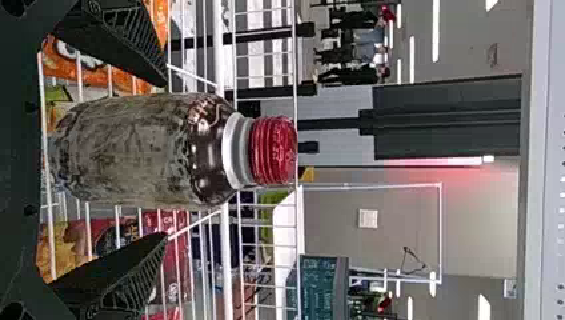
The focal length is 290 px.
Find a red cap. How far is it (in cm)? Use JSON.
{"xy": [273, 139], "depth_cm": 14.3}
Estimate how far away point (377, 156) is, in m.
1.313
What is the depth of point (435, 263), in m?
1.821
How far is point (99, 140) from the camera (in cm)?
14.4
